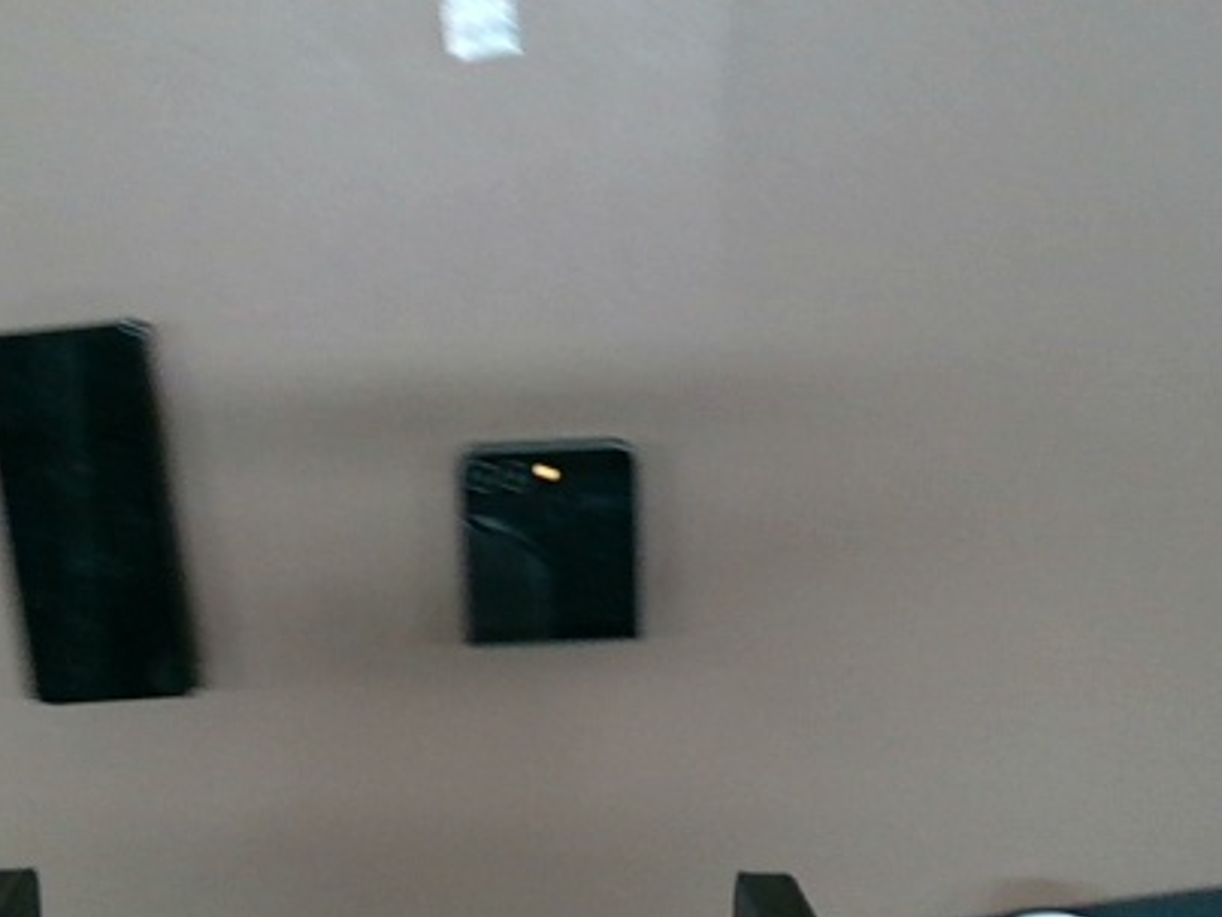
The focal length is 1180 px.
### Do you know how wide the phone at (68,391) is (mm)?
Just about 69 mm.

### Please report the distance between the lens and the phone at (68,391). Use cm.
Approximately 46.8 cm.

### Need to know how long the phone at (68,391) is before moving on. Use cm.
I'd put the phone at (68,391) at 15.6 cm.

